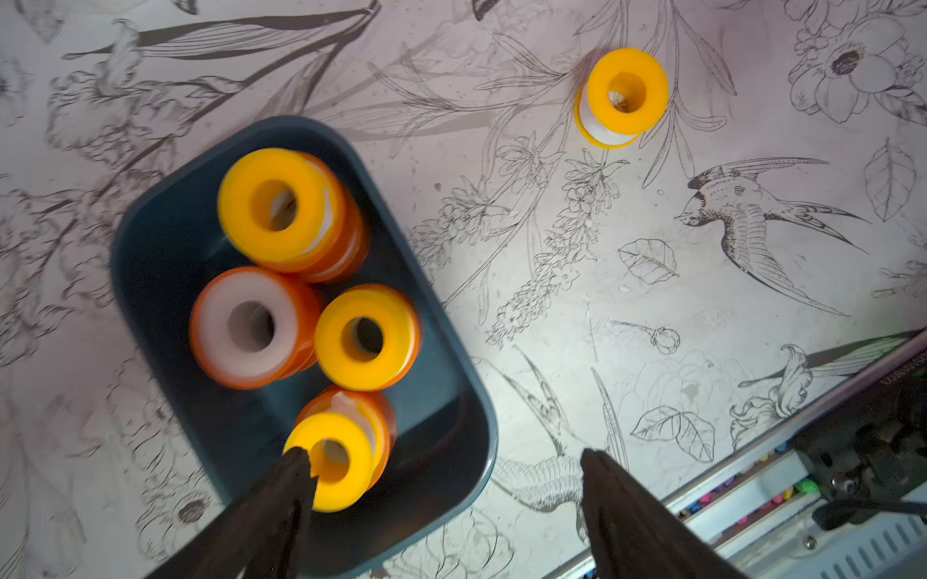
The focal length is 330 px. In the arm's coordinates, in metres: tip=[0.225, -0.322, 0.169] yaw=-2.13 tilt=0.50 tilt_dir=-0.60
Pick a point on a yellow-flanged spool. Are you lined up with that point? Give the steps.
Yellow-flanged spool: at (365, 363)
Where the gripper would land: (444, 361)
Gap right in the picture ≈ -0.051 m
Gap up in the picture ≈ 0.007 m
Picture right, in the arm's axes = (cos(yaw), sin(yaw)) = (cos(-2.13), sin(-2.13)) = (-0.531, -0.848)
Picture up, in the arm's axes = (-sin(yaw), cos(yaw)) = (0.848, -0.531)
Move = gap right × picture right + gap up × picture up = -0.051 × (-0.531, -0.848) + 0.007 × (0.848, -0.531) = (0.033, 0.040) m
New position = tip + move = (0.225, -0.322) + (0.033, 0.040) = (0.258, -0.282) m
Distance to move = √(0.033² + 0.040²) = 0.052 m
Lined up (within 0.02 m)? 0.052 ≥ 0.02, so no
